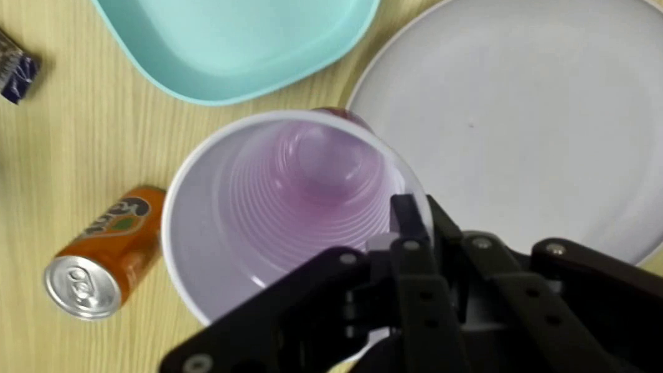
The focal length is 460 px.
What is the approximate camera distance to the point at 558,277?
0.381 feet

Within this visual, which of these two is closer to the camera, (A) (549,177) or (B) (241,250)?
(B) (241,250)

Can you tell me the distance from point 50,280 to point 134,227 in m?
0.06

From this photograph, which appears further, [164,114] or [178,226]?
[164,114]

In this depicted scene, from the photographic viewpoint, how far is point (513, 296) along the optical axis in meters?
0.10

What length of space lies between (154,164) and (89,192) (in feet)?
0.23

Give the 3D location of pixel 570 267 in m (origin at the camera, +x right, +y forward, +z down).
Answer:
(0.061, 0.116, 0.021)

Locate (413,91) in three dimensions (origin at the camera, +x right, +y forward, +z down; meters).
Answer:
(0.060, 0.330, -0.069)

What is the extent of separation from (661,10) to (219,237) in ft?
1.00

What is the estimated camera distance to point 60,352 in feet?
1.60

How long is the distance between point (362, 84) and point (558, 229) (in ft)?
0.64

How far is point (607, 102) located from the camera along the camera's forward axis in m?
0.32

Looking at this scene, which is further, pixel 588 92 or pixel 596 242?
pixel 596 242

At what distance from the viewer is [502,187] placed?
1.161 feet

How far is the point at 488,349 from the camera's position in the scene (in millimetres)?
93

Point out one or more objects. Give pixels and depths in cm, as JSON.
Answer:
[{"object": "round grey plate", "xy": [536, 113], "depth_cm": 32.8}, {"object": "orange Fanta can", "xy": [111, 250], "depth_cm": 31.1}, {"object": "square turquoise dish", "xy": [231, 25], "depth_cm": 33.0}]

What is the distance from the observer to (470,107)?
1.086ft

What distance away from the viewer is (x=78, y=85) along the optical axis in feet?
1.18
